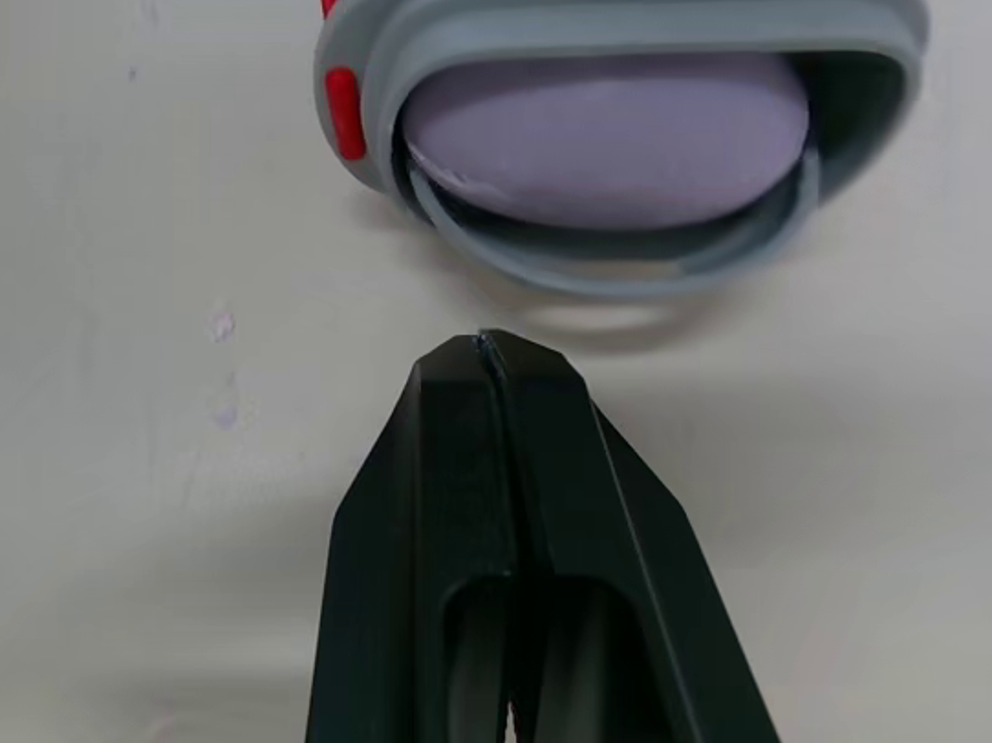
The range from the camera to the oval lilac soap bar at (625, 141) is 8.5 centimeters.
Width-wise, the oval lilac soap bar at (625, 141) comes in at 2.1 centimeters.
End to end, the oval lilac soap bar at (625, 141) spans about 4.9 centimeters.
